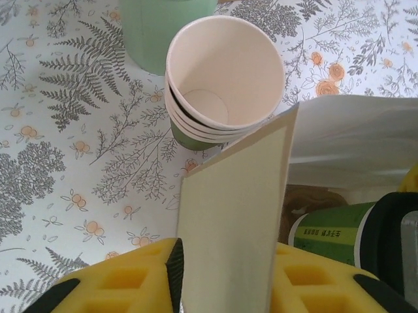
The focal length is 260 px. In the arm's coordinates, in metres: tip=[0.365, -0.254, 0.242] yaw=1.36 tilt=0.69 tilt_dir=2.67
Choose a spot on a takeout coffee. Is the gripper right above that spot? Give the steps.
Takeout coffee: at (330, 231)
Going straight down, the gripper lands at: (176, 223)
Error right in the image ≈ 0.104 m
Error up in the image ≈ -0.002 m
Image right, in the arm's axes = (cos(yaw), sin(yaw)) = (cos(1.36), sin(1.36)) = (0.209, 0.978)
Image up, in the arm's axes = (-sin(yaw), cos(yaw)) = (-0.978, 0.209)
Move = error right × image right + error up × image up = 0.104 × (0.209, 0.978) + (-0.002) × (-0.978, 0.209) = (0.024, 0.101) m
Target = tip + move = (0.365, -0.254) + (0.024, 0.101) = (0.389, -0.153) m
Distance to move = √(0.024² + 0.101²) = 0.104 m
Lined up (within 0.02 m)? 0.104 ≥ 0.02, so no
